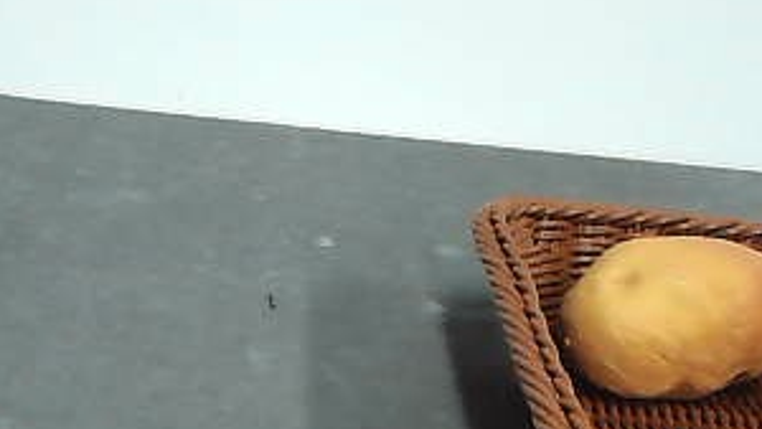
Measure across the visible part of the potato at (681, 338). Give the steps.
Actual size: about 6.1 cm
Endpoints: (681, 237), (681, 397)
Apparent size = 397 - 237 = 160 px
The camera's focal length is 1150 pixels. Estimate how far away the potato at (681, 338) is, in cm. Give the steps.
Depth = focal length * actual size / apparent size = 1150 * 6.1 / 160 = 43.8 cm
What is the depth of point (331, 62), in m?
0.726
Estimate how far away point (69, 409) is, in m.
0.415
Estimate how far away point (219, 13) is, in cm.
71.0
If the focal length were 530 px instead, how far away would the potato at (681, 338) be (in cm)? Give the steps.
Depth = focal length * actual size / apparent size = 530 * 6.1 / 160 = 20.2 cm
